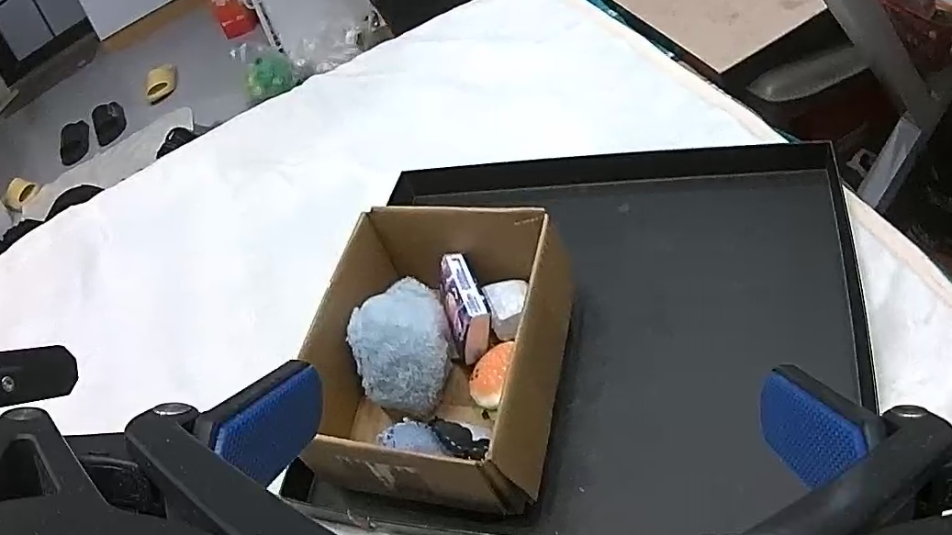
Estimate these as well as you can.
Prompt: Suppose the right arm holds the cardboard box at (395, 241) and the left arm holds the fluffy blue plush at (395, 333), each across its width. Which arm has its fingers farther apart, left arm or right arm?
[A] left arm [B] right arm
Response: [B] right arm

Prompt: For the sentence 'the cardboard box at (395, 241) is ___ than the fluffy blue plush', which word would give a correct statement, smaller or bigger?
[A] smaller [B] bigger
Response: [B] bigger

